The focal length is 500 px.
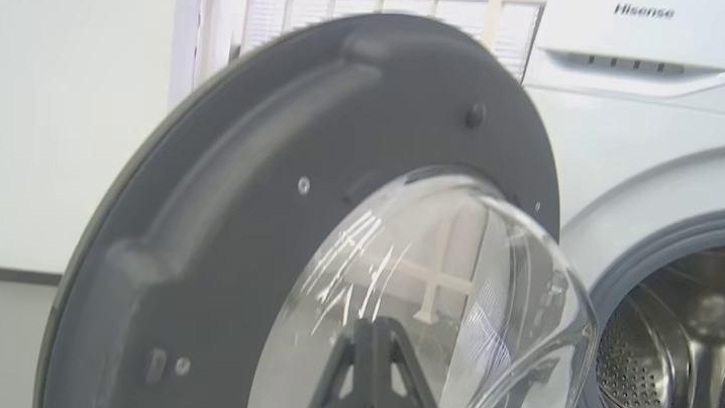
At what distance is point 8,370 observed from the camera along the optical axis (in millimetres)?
1045

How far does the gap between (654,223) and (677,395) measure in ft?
1.489

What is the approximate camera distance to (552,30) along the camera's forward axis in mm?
541

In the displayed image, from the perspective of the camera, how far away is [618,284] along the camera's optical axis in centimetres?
51.0

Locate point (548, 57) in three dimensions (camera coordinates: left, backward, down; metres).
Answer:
(-0.208, -0.552, -0.162)

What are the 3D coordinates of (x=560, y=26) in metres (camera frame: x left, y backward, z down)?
(-0.216, -0.540, -0.191)

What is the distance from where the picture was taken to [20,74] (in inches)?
53.07

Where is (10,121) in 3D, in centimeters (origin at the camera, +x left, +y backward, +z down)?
(97.3, -137.0, -22.8)

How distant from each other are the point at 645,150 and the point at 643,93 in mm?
59

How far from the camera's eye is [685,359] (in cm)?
76.0

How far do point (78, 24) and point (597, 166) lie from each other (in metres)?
1.381

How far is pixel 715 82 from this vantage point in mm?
463

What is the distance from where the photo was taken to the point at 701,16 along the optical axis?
0.470 meters

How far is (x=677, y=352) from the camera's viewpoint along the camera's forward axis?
767 millimetres

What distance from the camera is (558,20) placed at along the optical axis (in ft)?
1.773
